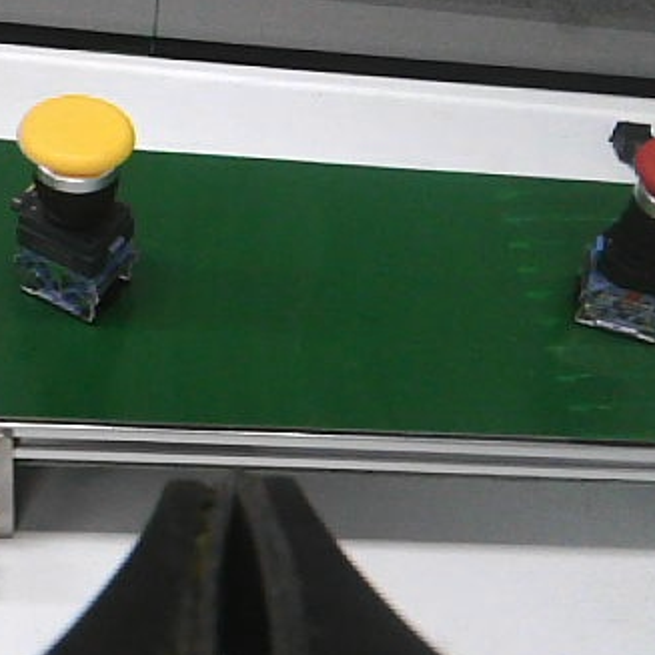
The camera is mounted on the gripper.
(1) What would you say the width of the yellow button at pixel column 79, row 137 is?
Solution: 0.04m.
(2) Where along the depth axis is the yellow button at pixel column 79, row 137, counting from the camera?
Options: 0.21m | 0.73m | 0.32m | 0.48m
Solution: 0.32m
